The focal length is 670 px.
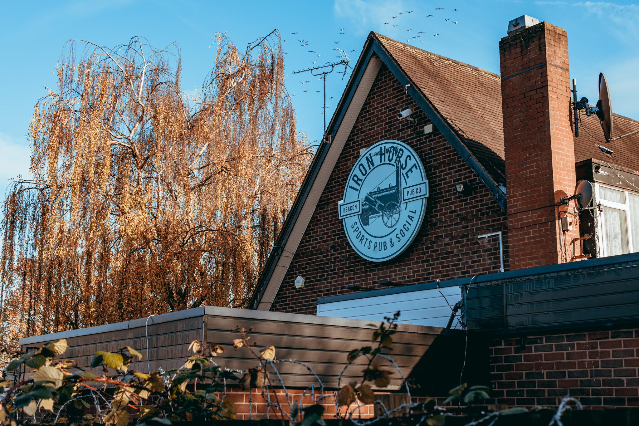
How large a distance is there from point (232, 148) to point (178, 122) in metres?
1.69

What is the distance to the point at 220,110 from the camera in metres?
18.3

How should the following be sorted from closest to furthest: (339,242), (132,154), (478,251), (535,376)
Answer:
(535,376)
(478,251)
(339,242)
(132,154)

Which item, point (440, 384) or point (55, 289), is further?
point (55, 289)

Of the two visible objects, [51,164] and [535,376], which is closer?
[535,376]

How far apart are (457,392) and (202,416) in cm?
197

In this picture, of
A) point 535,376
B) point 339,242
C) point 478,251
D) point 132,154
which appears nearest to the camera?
point 535,376

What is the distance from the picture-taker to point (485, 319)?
7.86 m

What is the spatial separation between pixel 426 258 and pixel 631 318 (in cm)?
543

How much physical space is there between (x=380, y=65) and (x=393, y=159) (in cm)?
217

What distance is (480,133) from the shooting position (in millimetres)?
12375

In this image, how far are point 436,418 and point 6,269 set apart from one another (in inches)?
555

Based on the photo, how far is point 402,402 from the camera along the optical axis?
425 cm

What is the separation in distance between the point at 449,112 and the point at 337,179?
2.92m

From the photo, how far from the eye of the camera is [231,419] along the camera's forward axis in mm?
4445

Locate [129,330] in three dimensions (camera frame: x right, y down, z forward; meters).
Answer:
(-2.09, 1.29, 7.36)

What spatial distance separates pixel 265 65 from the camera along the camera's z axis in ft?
63.4

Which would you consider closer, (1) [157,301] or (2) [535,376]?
(2) [535,376]

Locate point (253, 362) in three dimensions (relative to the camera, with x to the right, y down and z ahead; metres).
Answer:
(-0.63, 1.42, 6.37)

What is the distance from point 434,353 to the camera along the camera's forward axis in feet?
25.2

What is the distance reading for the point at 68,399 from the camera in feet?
15.8

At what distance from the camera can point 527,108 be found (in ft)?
35.0

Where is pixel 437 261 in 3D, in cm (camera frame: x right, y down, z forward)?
(205, 84, 1164)
